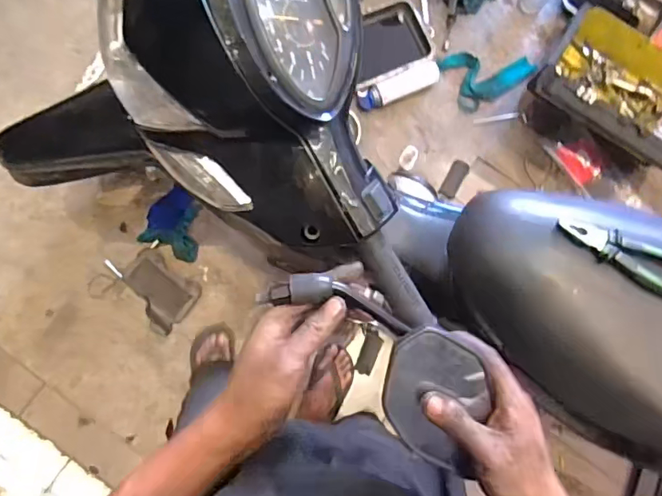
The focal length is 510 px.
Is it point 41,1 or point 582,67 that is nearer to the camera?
point 41,1

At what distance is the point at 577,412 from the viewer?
2.688 feet

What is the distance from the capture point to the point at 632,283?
0.62 metres

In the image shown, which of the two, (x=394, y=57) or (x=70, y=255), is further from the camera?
(x=394, y=57)

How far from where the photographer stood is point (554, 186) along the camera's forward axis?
1612mm

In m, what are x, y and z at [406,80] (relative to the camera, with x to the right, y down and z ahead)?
(0.229, -0.503, 1.539)

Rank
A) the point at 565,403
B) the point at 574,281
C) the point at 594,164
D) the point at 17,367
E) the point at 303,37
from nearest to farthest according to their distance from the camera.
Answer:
the point at 303,37
the point at 574,281
the point at 565,403
the point at 17,367
the point at 594,164

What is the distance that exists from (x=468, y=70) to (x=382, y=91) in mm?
304

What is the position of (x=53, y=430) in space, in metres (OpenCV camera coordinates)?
(-0.774, 0.509, 1.398)

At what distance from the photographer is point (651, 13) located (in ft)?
5.78

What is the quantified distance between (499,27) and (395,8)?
0.37 metres

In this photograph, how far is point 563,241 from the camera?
0.65 m

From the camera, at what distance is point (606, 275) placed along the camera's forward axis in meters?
0.64

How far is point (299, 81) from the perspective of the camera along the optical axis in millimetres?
442

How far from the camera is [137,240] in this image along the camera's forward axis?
1.44 meters

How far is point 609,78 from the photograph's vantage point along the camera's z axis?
167.4 cm

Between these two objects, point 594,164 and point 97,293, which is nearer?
point 97,293

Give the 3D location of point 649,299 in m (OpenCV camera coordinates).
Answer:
(0.391, 0.064, 0.621)

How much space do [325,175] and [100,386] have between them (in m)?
1.25

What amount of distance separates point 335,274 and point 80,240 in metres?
1.25

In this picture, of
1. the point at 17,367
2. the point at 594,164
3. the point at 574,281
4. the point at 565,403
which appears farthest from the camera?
the point at 594,164

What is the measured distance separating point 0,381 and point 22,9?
1.06 metres

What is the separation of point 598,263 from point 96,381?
1308 millimetres
